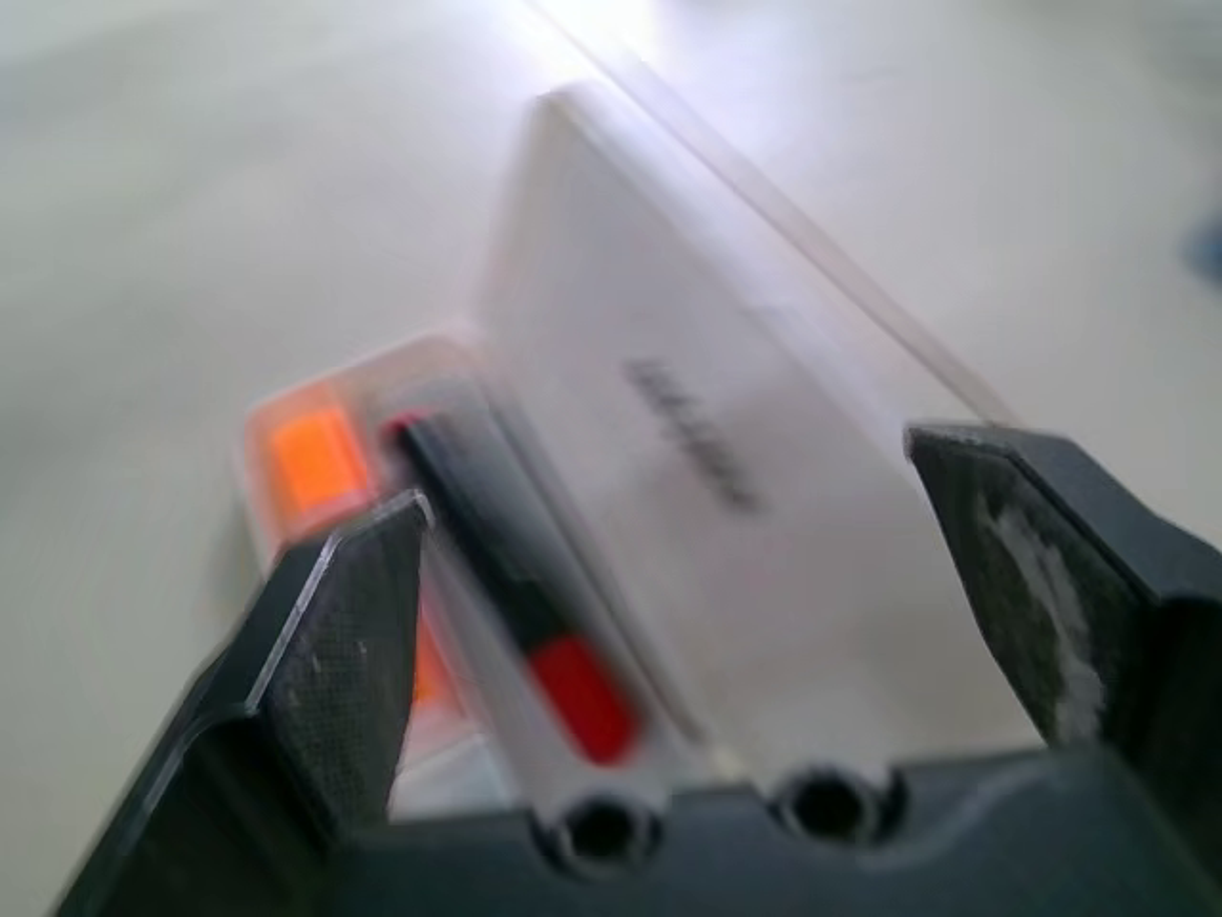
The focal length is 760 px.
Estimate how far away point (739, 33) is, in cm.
37.7
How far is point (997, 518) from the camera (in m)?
0.081
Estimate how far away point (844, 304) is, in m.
0.284
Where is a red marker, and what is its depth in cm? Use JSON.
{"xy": [566, 667], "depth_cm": 19.7}
